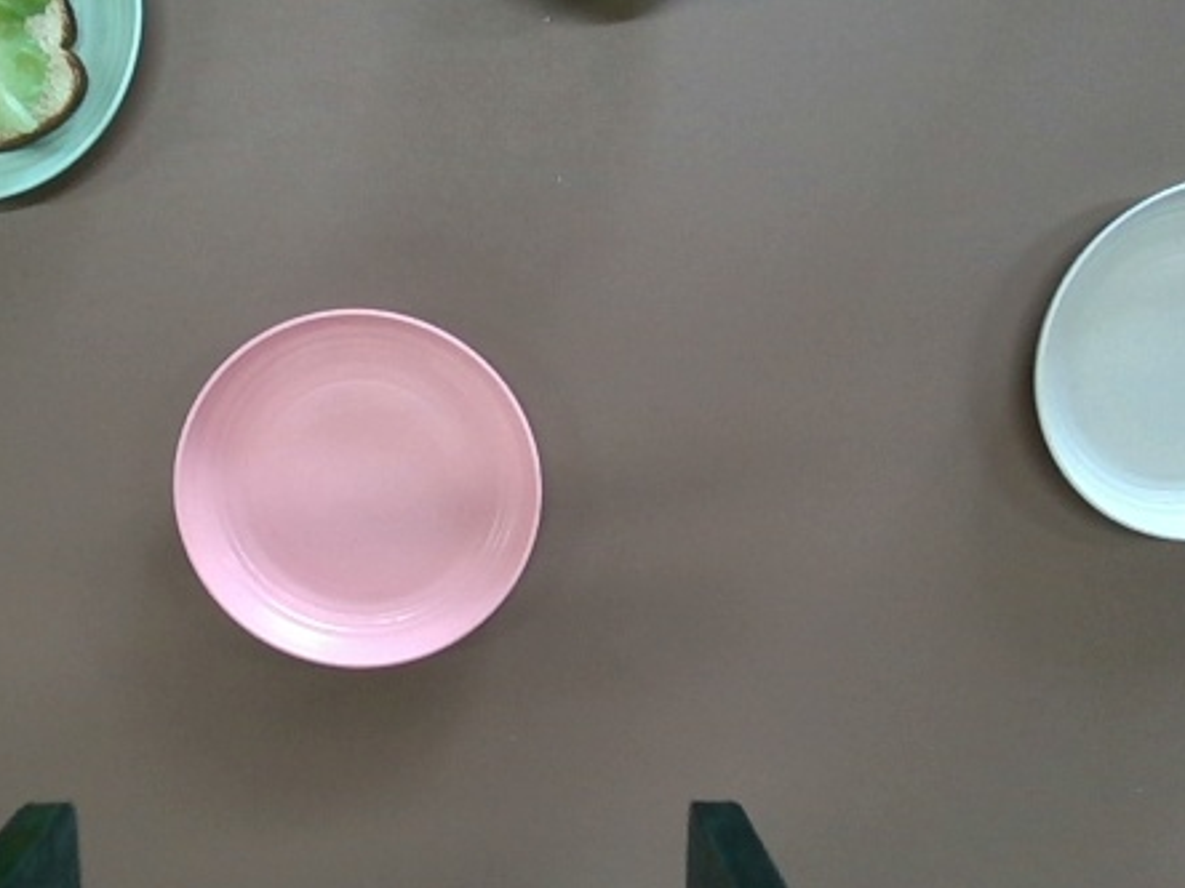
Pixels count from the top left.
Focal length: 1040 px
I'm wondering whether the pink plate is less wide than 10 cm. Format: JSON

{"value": false}

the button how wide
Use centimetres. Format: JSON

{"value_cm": null}

